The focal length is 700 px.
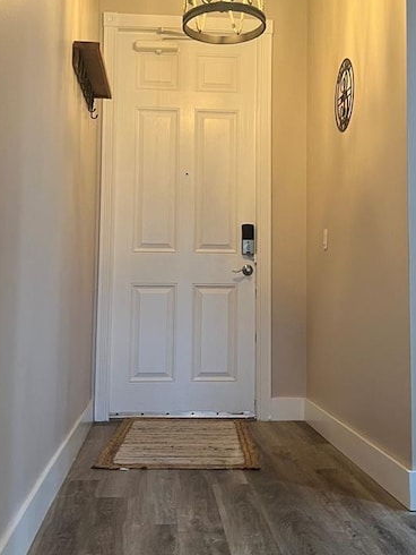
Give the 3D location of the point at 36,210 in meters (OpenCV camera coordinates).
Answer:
(-0.52, -0.21, 2.16)

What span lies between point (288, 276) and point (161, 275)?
770 mm

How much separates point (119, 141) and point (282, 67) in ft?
3.62

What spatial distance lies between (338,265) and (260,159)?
3.44ft

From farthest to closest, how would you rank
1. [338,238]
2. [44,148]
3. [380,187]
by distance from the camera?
[338,238] → [380,187] → [44,148]

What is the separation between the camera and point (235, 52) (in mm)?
4245

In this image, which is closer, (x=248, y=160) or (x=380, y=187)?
(x=380, y=187)

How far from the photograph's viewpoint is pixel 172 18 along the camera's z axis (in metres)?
4.16

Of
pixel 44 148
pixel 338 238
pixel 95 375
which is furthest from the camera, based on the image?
pixel 95 375

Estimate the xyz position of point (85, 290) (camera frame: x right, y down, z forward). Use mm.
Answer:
(-629, 62, 3643)

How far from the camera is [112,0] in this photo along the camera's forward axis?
13.6 feet

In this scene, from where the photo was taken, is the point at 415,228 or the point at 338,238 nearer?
the point at 415,228

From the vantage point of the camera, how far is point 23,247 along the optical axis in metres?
1.96

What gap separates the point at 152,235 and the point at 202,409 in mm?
1077

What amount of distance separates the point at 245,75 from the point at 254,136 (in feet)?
1.28

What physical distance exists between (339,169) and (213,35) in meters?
0.97

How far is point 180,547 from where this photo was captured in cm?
214

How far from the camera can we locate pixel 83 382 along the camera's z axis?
3.64 meters

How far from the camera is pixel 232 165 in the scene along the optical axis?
14.0 ft

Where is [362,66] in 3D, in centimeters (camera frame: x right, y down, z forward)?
(70, -96, 307)

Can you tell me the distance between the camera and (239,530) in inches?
90.1

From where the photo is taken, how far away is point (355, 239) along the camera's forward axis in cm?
319

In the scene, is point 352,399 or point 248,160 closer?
point 352,399
